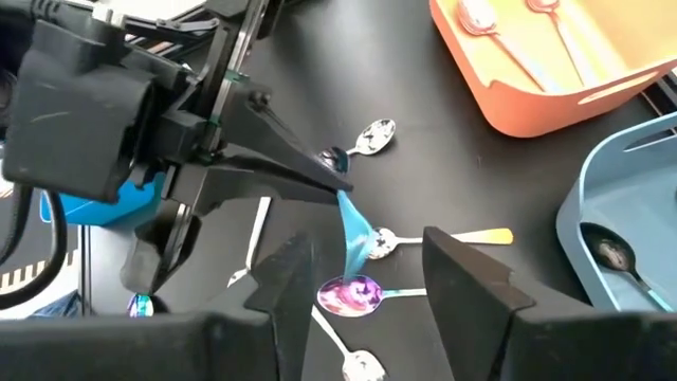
how far the spot at pixel (480, 89) from the spot at pixel (233, 224)
In centimetres, please. A rough figure will do.

33 cm or so.

what is distance of the spot at pixel (480, 89) to the camera
In centimetres, please. A rough figure will do.

Close to 36 cm.

Who is nearer to the camera, the spot at pixel (490, 71) or the spot at pixel (178, 233)?

Closer: the spot at pixel (178, 233)

The spot at pixel (231, 255) — depth, in centimetres? A rough figure will do.

43 cm, roughly.

Pick the nearer of the spot at pixel (97, 68) and the spot at pixel (567, 215).

Closer: the spot at pixel (97, 68)

From where this photo was taken, how far away is the spot at pixel (233, 224), in centimetres? A rough figure will do.

44 cm, roughly.

Give the 3D distance separating the spot at pixel (97, 68) and the spot at pixel (567, 215). In centimetres, please. A rough figure will do.

They're about 34 cm apart.

